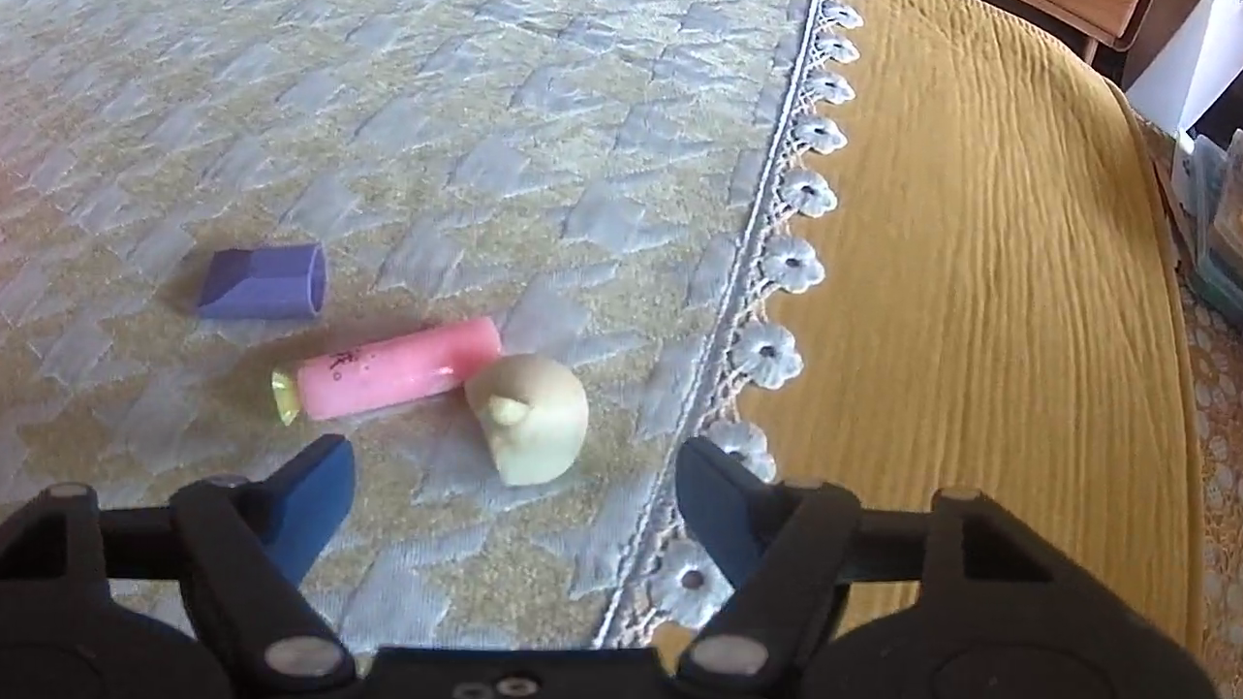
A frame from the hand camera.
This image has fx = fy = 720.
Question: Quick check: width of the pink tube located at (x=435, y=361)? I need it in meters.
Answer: Approximately 0.016 meters

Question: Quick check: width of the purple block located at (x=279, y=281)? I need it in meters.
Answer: Approximately 0.020 meters

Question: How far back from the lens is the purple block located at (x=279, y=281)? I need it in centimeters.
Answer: Approximately 19.1 centimeters

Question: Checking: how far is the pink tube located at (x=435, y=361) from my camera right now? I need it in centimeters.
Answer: Approximately 17.8 centimeters

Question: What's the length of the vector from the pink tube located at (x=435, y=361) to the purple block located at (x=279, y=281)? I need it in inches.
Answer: Approximately 2.0 inches

